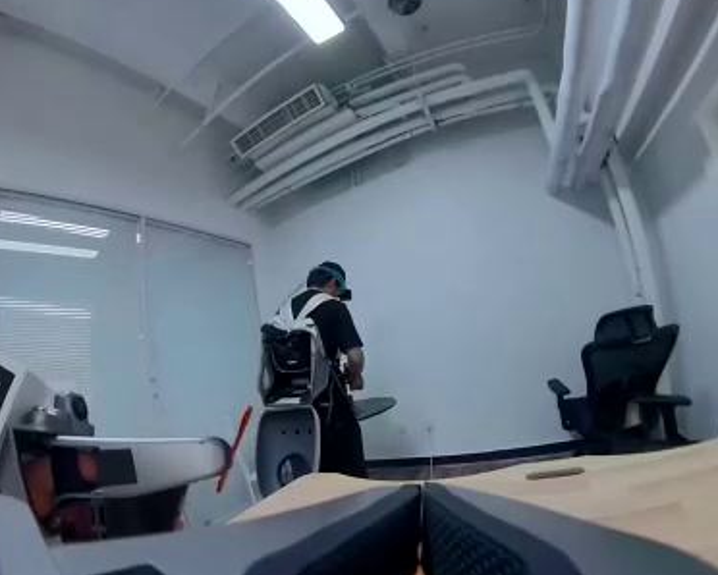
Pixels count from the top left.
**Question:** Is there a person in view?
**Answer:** Yes.

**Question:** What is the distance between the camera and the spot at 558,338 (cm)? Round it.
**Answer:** It's roughly 168 cm from the lens.

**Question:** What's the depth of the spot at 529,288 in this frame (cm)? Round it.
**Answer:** Approximately 184 cm.

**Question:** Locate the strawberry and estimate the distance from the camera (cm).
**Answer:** I don't see the strawberry anywhere in the frame.

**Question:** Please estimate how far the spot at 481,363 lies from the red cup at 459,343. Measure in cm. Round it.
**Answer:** I can't spot any red cup.

